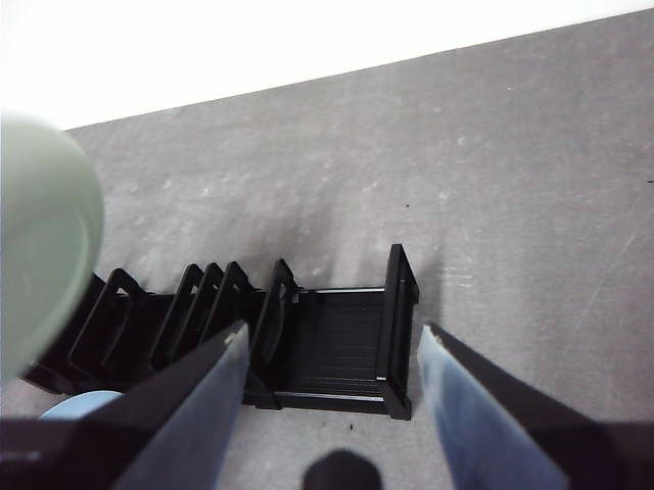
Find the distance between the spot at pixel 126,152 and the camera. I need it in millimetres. Roughly 765 millimetres
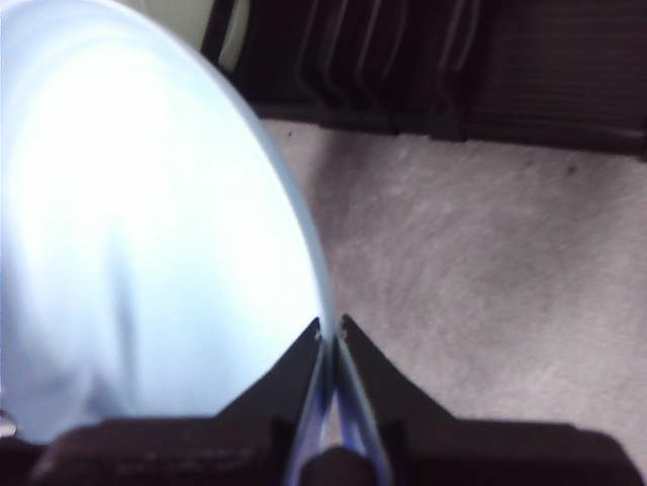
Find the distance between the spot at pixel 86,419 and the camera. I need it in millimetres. Roughly 204 millimetres
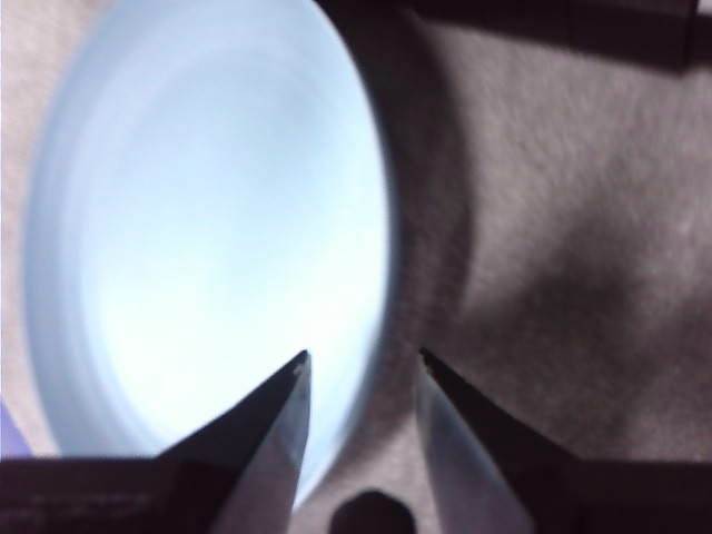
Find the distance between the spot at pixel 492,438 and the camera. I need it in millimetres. Roughly 87 millimetres
